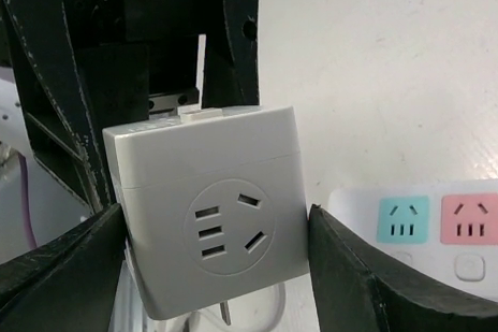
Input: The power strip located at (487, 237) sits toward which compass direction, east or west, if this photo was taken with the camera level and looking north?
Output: East.
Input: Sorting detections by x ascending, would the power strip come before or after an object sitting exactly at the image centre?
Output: After.
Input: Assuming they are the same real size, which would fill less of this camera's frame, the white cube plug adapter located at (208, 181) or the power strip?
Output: The power strip.
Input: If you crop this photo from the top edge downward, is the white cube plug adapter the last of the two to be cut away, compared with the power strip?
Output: No.
